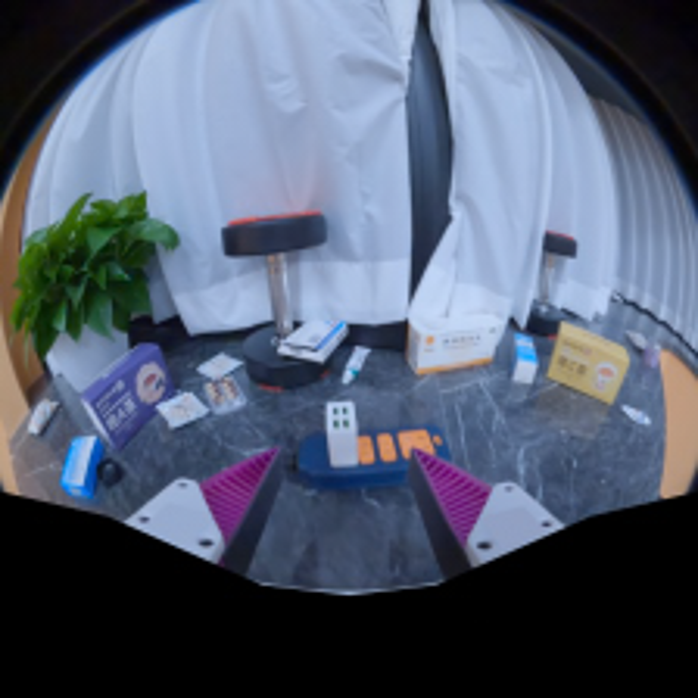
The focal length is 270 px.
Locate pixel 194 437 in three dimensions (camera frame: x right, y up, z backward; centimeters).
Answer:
(-22.0, -12.8, -32.8)

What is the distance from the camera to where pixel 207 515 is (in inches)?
2.92

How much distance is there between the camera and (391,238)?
0.414 meters

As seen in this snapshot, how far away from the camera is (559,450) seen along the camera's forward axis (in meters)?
0.272

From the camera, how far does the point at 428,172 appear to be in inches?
14.88

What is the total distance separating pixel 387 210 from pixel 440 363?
0.272 metres

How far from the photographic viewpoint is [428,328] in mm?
440

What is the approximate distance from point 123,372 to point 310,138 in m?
0.449

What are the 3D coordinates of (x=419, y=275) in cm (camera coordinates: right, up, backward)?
(12.4, 12.9, -46.4)

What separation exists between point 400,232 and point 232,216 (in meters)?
0.295

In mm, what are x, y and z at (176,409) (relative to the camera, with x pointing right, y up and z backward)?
(-280, -100, -368)

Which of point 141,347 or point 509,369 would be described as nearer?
point 141,347

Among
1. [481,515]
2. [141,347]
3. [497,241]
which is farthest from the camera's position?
[497,241]

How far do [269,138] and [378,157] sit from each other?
0.177m

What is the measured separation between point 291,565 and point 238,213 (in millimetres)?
513

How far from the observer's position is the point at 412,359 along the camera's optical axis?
47.3 centimetres

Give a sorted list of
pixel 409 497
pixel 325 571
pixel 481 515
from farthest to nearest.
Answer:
pixel 409 497, pixel 325 571, pixel 481 515

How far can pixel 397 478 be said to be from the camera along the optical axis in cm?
26.3

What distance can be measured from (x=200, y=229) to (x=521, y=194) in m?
0.582

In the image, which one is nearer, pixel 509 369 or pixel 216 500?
pixel 216 500

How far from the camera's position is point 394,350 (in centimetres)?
53.4

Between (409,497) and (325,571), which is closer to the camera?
(325,571)

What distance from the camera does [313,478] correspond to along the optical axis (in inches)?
10.28
